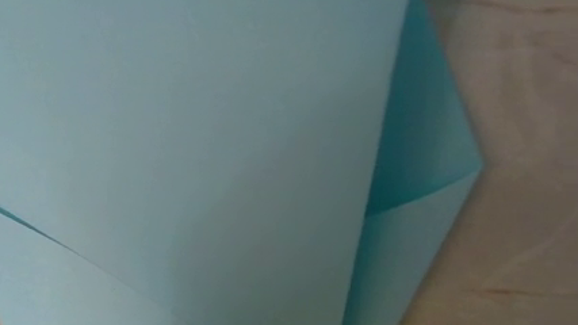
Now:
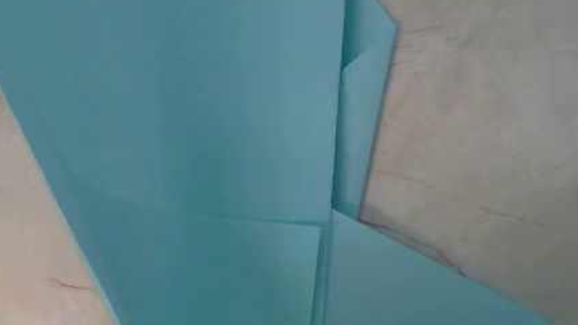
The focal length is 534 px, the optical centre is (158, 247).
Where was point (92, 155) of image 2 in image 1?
[158, 131]
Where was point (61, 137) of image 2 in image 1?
[98, 93]
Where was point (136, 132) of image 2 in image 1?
[237, 104]
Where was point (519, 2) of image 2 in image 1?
out of view
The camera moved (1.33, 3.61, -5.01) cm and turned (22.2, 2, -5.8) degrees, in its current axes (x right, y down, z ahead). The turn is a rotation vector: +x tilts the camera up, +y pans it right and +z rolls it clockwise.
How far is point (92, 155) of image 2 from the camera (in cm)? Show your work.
Same point in image 1: (158, 131)
Lens distortion: small
Without the rotation = (158, 131) rotated by (-22.2, -2, 5.8) degrees = (140, 340)
Disparity in y = 340 - 155 = 185 px
Pixels from centre = 340 - 247 = 93 px
Depth = (focal length * move down - pixels from centre * move ahead) / disparity = (534 * 3.61 - 93 * (-5.01)) / 185 = (1927.74 - (-465.93)) / 185 = 2393.67 / 185 = 12.9 cm
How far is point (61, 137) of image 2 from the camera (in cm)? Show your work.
Same point in image 1: (98, 93)
Lens distortion: small
Without the rotation = (98, 93) rotated by (-22.2, -2, 5.8) degrees = (86, 298)
Disparity in y = 298 - 137 = 161 px
Pixels from centre = 298 - 247 = 51 px
Depth = (focal length * move down - pixels from centre * move ahead) / disparity = (534 * 3.61 - 51 * (-5.01)) / 161 = (1927.74 - (-255.51)) / 161 = 2183.25 / 161 = 13.6 cm
